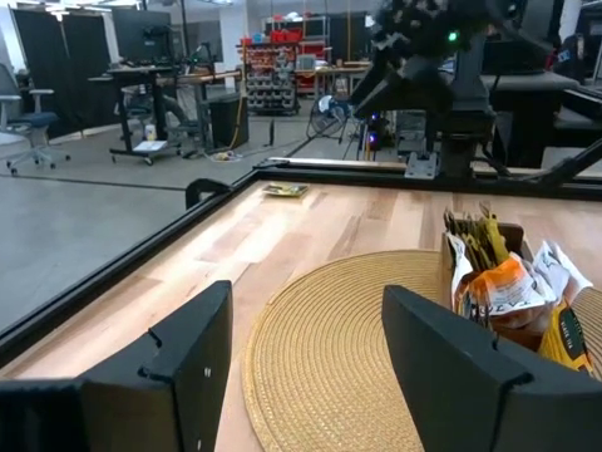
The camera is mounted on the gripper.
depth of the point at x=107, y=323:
0.381 m
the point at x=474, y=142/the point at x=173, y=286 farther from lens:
the point at x=474, y=142
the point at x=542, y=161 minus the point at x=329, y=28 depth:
-3.487 m
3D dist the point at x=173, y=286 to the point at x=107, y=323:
0.080 m
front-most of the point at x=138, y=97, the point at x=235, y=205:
the point at x=235, y=205
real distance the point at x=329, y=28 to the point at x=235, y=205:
4.427 m
